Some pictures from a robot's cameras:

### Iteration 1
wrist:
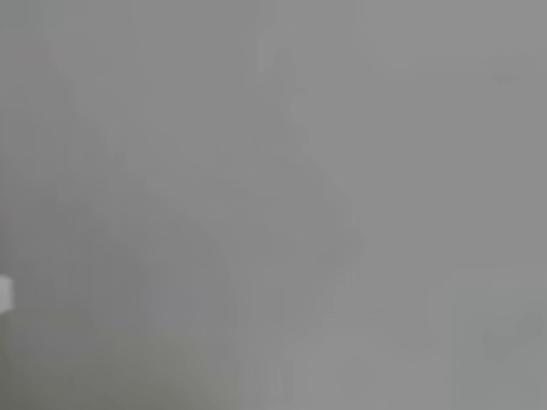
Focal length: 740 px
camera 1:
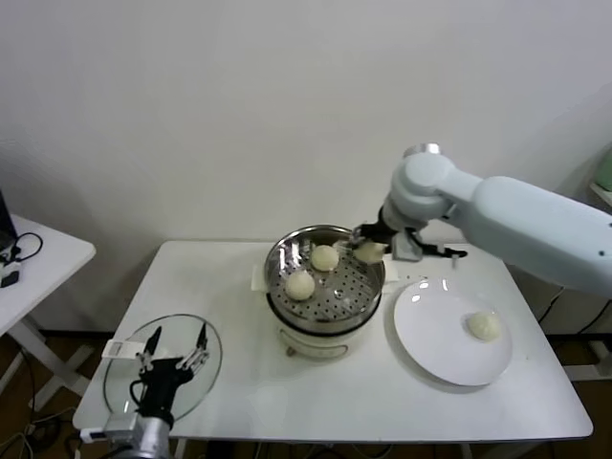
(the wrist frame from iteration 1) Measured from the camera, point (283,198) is 28.1 in away.

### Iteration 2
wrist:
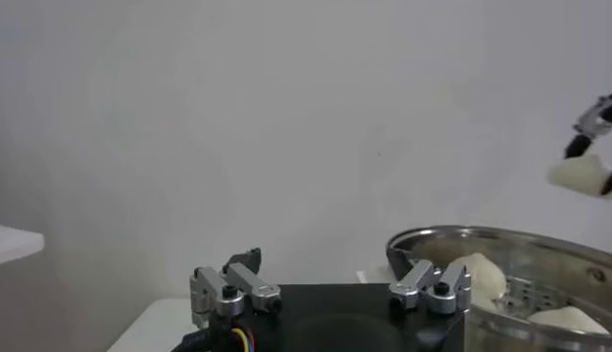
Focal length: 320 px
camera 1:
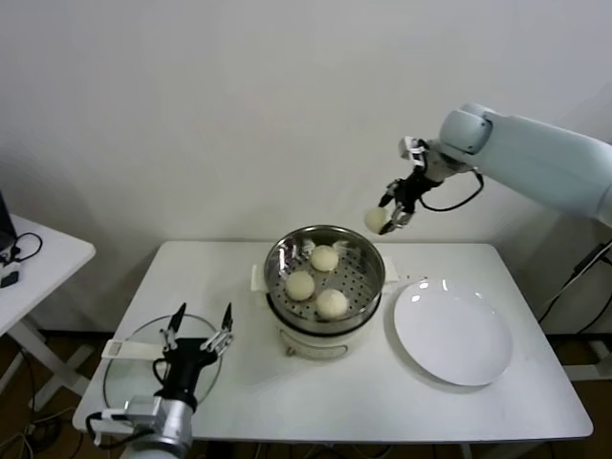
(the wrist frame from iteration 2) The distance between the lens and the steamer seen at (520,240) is 18.6 in.
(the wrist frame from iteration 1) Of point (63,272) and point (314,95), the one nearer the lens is point (314,95).
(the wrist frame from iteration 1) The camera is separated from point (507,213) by 25.3 in.
